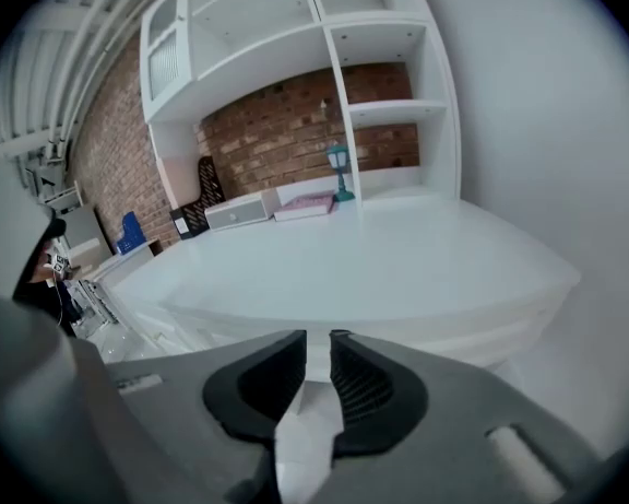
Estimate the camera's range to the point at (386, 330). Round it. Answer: Estimated at 13 cm.
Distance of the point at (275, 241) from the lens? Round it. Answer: 34 cm from the camera.
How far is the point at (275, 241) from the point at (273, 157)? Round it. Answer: 55 cm or so.
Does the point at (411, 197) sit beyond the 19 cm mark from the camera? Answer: Yes
